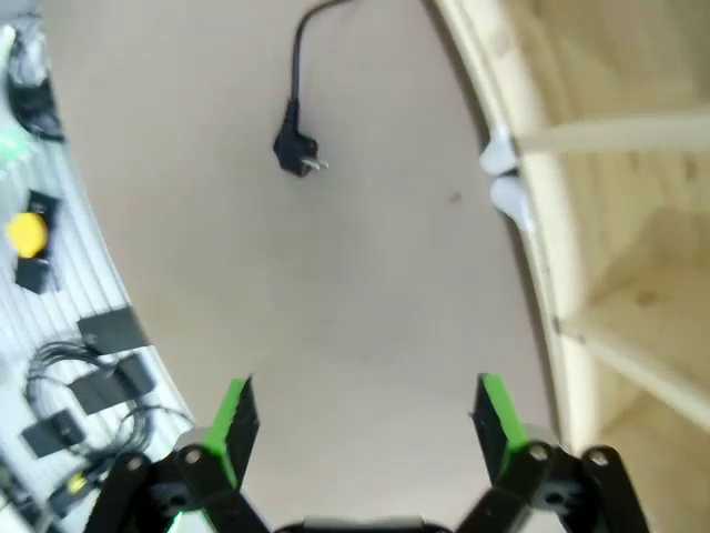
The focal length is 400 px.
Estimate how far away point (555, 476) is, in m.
0.08
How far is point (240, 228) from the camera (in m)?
0.38
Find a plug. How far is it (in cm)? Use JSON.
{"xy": [294, 149], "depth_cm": 34.6}
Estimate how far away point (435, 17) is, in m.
0.36
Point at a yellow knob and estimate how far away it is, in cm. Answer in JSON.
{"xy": [28, 232], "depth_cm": 43.2}
